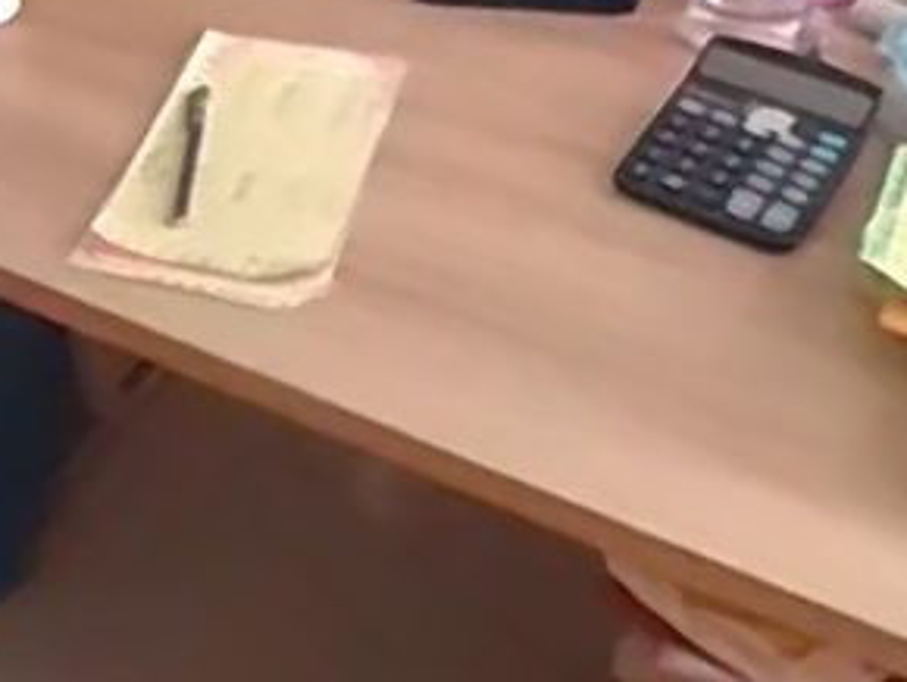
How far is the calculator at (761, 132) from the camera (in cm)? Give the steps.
Endpoints: (661, 103), (845, 183)
True span ≈ 12.3 cm
Span in the image = √((845 − 661)² + (183 − 103)²) = 201 px
Focal length ≈ 1800 px
Depth = focal length × true span / span in the image = 1800 × 12.3 / 201 = 110.1 cm
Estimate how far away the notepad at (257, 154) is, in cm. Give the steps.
Endpoints: (285, 41), (193, 294)
True span ≈ 16.9 cm
Span in the image = √((285 − 193)² + (294 − 41)²) = 269 px
Depth = focal length × true span / span in the image = 1800 × 16.9 / 269 = 113.1 cm
